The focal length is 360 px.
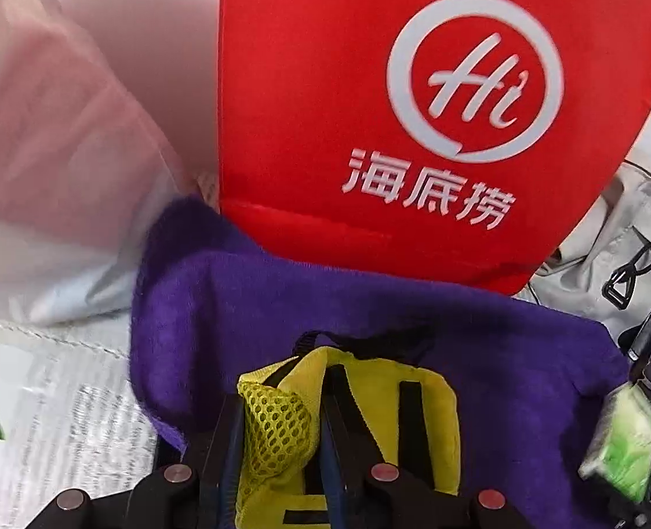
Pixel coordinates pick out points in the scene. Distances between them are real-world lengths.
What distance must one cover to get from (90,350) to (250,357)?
9.7cm

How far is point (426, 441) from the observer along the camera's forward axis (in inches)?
4.72

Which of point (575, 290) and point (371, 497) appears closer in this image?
point (371, 497)

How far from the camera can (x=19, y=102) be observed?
81 millimetres

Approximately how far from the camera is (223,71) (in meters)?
0.138

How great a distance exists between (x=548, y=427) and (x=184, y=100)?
35.9 cm

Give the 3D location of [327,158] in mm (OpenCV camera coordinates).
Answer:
(2, -53, 171)

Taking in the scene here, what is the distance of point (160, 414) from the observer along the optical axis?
12.8 cm

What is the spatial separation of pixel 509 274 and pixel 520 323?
0.037m

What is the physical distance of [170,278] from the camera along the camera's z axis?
6.92 inches

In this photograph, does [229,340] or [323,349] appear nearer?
[323,349]

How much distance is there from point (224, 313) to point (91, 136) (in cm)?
11.3

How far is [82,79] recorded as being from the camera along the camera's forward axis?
0.108 metres

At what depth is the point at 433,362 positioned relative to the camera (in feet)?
0.702

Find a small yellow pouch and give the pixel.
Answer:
(377,429)

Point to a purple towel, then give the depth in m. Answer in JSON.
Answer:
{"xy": [400, 316], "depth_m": 0.212}

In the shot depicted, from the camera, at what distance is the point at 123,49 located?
0.652 ft

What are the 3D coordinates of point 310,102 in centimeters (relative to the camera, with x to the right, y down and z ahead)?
(-0.5, -7.3, 14.9)

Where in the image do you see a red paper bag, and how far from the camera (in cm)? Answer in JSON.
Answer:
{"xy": [400, 86], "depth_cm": 13.8}
